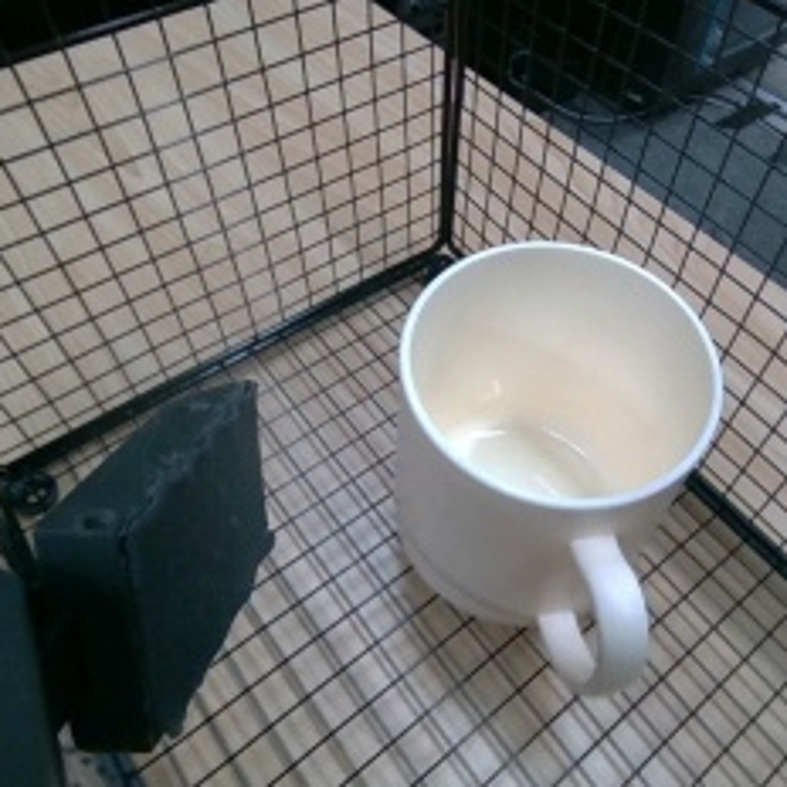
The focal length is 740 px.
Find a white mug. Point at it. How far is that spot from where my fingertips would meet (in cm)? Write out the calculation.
Where the fingertips would meet: pixel (528, 422), depth ≈ 11.2 cm
White mug: pixel (558, 351), depth ≈ 23.7 cm
Forward = object depth - fingertip depth = 23.7 - 11.2 = 12.5 cm
Right of the fingertips ≈ 1.9 cm
Down from the fingertips ≈ -1.6 cm
Total distance = √(forward² + right² + down²) = √(12.5² + 1.9² + (-1.6)²) = 12.7 cm
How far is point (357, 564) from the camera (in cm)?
24.8
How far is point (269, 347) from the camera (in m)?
0.30
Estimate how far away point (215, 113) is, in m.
0.40
